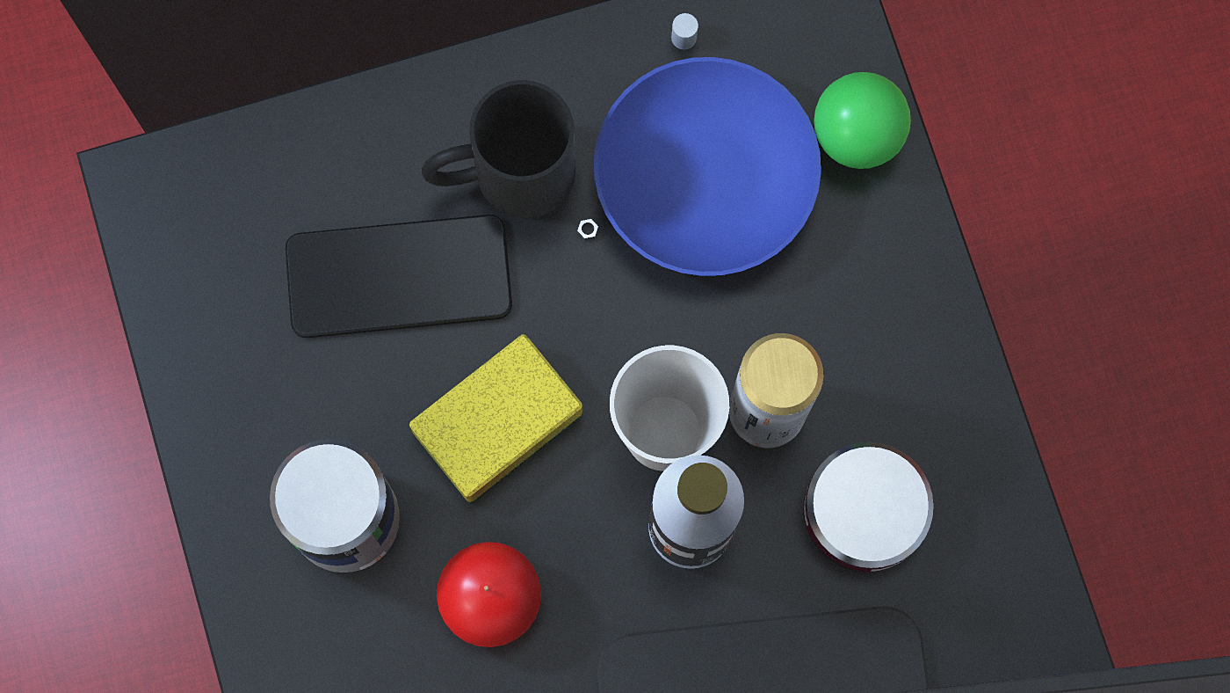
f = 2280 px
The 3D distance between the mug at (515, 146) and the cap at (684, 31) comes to 0.14 m.
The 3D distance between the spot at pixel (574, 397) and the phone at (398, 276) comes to 0.15 m.
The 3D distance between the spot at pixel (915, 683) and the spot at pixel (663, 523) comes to 0.23 m.
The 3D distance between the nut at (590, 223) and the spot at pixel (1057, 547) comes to 0.39 m.
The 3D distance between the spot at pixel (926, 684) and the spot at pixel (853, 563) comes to 0.10 m.
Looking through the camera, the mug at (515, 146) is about 1.60 m away.
